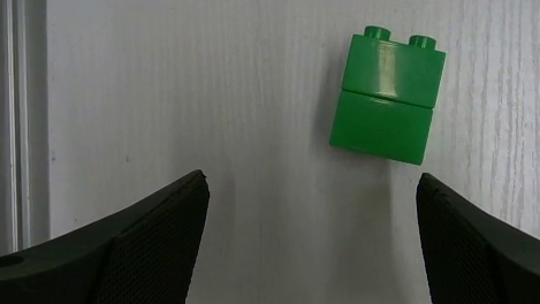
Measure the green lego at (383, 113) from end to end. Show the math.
Physical span ≈ 3.8 cm
Opposite edges: (375, 154), (399, 43)
Apparent span = √((399 − 375)² + (154 − 43)²) = 114 px
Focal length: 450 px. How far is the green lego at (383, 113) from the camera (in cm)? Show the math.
Depth = focal length × physical span ÷ apparent span = 450 × 3.8 ÷ 114 = 15.0 cm
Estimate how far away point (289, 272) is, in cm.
18.5
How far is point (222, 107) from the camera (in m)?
0.186
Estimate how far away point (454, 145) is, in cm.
17.8
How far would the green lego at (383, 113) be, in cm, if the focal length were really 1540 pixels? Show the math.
Depth = focal length × physical span ÷ apparent span = 1540 × 3.8 ÷ 114 = 51.3 cm
